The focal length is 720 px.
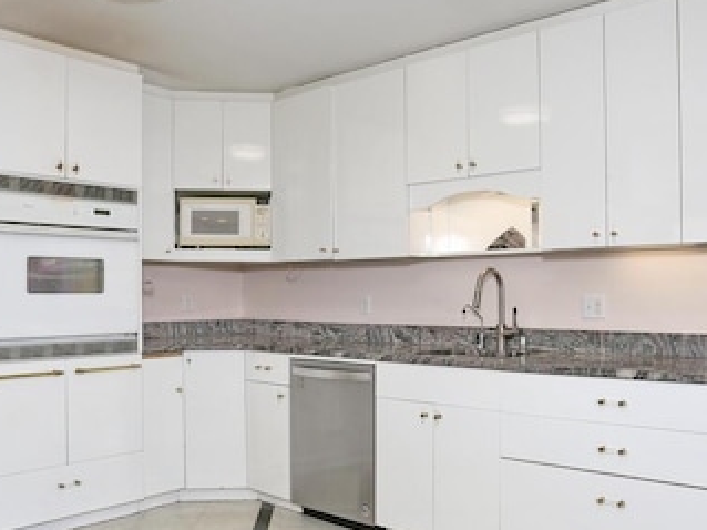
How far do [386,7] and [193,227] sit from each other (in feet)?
5.91

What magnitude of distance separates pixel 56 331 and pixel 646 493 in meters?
2.73

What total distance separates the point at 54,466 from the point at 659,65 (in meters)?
3.24

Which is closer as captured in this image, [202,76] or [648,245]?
[648,245]

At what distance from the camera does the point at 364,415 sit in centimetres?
339

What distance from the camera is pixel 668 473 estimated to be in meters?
2.36

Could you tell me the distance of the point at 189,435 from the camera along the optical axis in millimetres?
4026

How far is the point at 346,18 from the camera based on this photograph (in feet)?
10.7

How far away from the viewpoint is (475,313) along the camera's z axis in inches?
146

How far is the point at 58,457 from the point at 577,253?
2.66 metres

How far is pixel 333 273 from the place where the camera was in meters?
4.48

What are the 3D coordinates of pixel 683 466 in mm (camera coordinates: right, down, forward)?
(1136, 693, 2328)

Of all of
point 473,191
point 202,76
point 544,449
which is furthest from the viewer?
point 202,76

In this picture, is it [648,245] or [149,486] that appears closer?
[648,245]

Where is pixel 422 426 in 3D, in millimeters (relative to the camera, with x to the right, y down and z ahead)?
(310, 719, 3128)

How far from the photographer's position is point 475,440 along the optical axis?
9.57 ft

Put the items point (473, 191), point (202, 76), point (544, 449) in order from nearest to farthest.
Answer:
point (544, 449) → point (473, 191) → point (202, 76)

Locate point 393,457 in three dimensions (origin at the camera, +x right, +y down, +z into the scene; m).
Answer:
(0.19, 0.89, 3.24)

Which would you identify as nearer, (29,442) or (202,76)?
(29,442)

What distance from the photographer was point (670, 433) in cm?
236

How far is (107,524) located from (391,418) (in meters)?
1.57

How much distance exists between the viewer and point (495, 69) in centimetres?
326

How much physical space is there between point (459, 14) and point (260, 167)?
167cm
